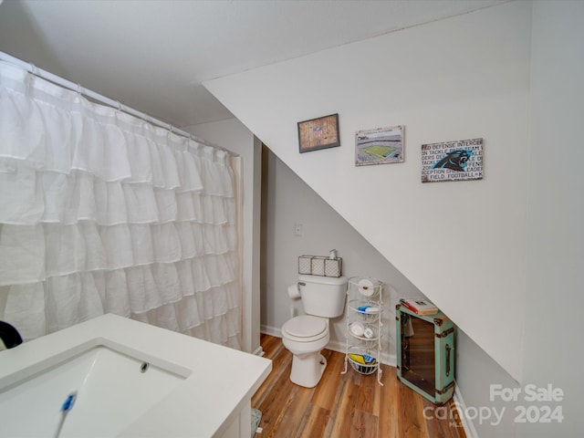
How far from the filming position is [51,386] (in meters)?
0.59

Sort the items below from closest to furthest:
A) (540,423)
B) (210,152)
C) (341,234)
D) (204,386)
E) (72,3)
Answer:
(204,386) → (540,423) → (72,3) → (210,152) → (341,234)

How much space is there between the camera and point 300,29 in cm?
105

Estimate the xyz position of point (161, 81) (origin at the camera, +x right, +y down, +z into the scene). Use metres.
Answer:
(-0.90, -0.95, 1.47)

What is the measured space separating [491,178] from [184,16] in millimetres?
1547

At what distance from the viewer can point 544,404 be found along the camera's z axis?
2.28 ft

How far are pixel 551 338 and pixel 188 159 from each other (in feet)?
6.16

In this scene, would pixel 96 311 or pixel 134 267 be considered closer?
pixel 96 311

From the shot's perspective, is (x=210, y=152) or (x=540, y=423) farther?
(x=210, y=152)

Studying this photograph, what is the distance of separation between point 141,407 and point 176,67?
1.67 meters

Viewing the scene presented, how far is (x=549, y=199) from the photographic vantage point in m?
0.72

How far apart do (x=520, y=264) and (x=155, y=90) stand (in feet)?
7.77

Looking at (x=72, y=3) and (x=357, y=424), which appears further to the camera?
(x=357, y=424)

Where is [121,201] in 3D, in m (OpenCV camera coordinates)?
(-0.85, -0.09, 1.06)

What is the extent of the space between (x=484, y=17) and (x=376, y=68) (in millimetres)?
445

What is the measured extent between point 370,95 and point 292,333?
5.25ft

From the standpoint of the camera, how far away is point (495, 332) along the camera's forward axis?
90 cm

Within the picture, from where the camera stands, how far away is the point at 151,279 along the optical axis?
3.93 feet

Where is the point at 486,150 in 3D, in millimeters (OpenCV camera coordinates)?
(837, -296, 914)

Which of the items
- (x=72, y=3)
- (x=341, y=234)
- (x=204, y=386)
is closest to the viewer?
(x=204, y=386)

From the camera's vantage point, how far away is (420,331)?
156 cm

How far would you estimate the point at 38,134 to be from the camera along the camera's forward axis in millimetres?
807

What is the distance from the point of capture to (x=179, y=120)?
209 cm
